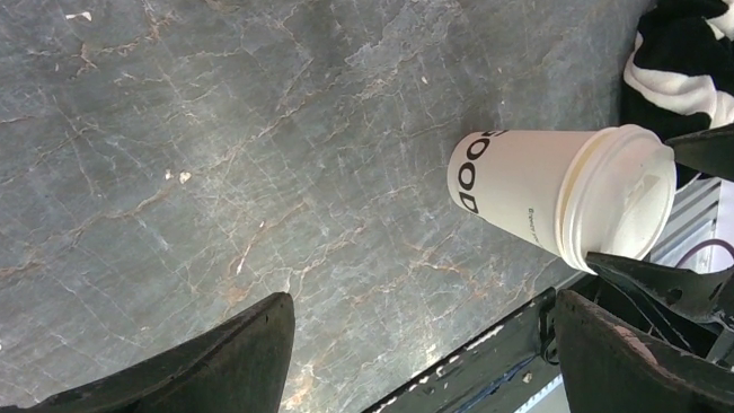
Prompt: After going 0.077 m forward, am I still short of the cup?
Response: Yes.

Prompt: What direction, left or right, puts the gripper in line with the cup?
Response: Right.

